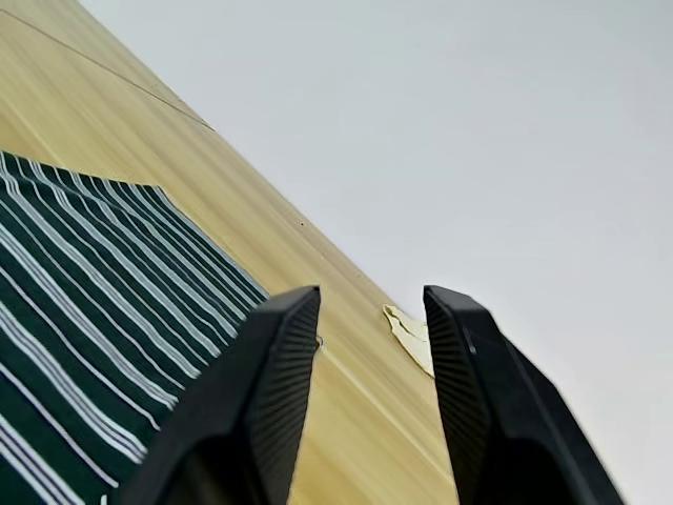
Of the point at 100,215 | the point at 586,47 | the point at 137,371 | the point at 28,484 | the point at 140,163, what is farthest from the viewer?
the point at 586,47

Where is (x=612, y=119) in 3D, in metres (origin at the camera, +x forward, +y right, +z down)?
(0.587, 0.507, -0.280)

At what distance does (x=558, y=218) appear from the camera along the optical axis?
0.622m

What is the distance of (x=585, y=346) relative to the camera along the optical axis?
0.624 meters

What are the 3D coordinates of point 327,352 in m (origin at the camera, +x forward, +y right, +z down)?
(0.378, -0.014, 0.098)

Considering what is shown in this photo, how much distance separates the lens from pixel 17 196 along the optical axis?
225 millimetres

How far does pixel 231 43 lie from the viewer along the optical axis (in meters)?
0.715

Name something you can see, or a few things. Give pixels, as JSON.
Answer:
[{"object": "small pale scrap", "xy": [410, 337]}]

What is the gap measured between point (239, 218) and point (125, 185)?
0.162 metres

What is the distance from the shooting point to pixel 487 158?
0.641m

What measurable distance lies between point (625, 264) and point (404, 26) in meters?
0.636

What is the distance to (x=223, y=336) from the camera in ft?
0.905

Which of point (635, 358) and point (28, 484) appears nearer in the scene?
point (28, 484)

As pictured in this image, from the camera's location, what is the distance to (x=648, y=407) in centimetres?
60.1

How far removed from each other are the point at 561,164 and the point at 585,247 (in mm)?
167

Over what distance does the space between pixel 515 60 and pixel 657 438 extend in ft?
2.540

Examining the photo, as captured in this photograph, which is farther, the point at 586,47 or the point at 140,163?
the point at 586,47

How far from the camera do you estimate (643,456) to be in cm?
59.9
